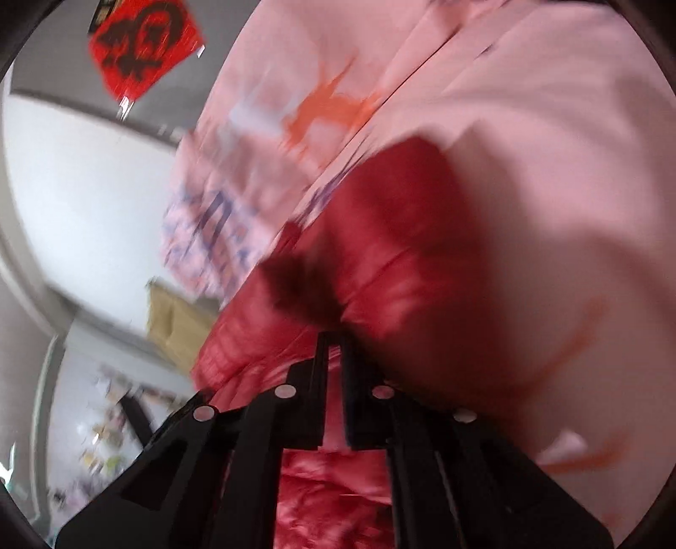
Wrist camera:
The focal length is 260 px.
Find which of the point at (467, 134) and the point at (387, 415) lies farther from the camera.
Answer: The point at (467, 134) is farther.
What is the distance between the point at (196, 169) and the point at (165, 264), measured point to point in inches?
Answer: That's roughly 14.6 in.
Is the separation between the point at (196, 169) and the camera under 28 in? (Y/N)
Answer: Y.
